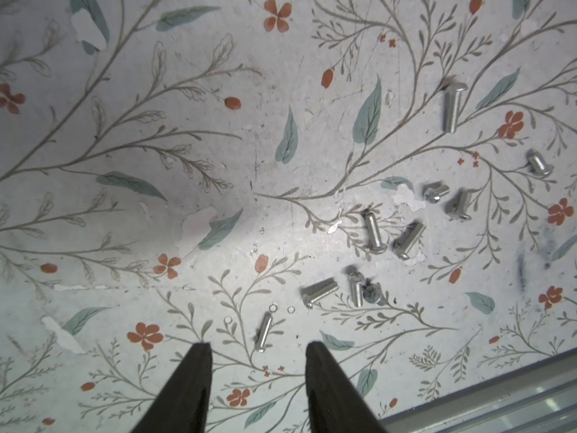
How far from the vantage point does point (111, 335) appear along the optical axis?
143 millimetres

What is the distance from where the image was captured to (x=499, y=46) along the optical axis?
14.6cm

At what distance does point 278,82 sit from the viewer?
12.6 cm

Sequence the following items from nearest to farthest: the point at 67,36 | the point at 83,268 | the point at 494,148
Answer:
1. the point at 67,36
2. the point at 83,268
3. the point at 494,148

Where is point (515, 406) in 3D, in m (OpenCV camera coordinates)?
(0.193, 0.152, 0.240)

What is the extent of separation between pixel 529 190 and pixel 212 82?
0.665ft

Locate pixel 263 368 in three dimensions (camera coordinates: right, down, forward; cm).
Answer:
(-1.8, 9.5, 17.1)

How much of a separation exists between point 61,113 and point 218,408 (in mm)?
190

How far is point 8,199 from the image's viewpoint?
4.44 inches

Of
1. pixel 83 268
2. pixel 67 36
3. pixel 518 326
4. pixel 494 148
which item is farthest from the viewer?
pixel 518 326

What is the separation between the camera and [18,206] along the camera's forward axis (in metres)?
0.114

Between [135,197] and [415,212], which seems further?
[415,212]

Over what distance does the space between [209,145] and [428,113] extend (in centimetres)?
12.0

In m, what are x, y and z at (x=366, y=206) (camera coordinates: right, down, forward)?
(0.045, -0.005, 0.155)

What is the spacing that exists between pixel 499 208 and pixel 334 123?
0.124m

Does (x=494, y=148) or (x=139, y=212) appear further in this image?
(x=494, y=148)

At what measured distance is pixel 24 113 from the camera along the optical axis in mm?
105

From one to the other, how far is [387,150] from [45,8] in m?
0.172

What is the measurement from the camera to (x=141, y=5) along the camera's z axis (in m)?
0.105

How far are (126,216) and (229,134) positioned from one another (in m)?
0.067

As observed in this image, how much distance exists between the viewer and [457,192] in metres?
0.166

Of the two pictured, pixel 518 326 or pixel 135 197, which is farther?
pixel 518 326

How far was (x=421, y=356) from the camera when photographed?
0.656 ft
